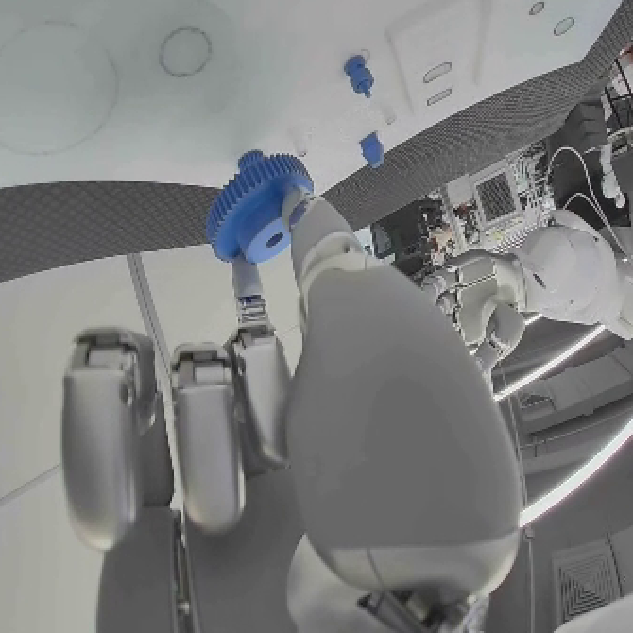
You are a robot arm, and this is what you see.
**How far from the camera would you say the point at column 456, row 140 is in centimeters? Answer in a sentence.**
Relative to the camera, the point at column 456, row 140 sits at a depth of 31 cm.

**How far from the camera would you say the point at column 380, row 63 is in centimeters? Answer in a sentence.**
Relative to the camera, the point at column 380, row 63 sits at a depth of 13 cm.

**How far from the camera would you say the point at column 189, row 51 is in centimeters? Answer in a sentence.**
Relative to the camera, the point at column 189, row 51 sits at a depth of 8 cm.

